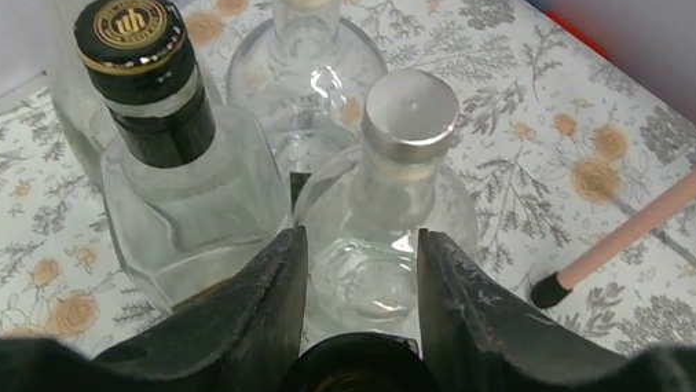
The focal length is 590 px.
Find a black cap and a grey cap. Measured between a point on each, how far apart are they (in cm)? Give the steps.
Black cap: at (138, 57), depth: about 15.1 cm
Grey cap: at (413, 105), depth: about 20.4 cm
Offset across the image: about 7.4 cm
Depth offset = 20.4 - 15.1 = 5.3 cm
Total distance = sqrt(offset across the image^2 + depth offset^2) = sqrt(7.4^2 + 5.3^2) = 9.1 cm
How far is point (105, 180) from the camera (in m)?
0.224
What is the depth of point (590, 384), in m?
0.043
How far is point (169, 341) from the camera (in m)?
0.078
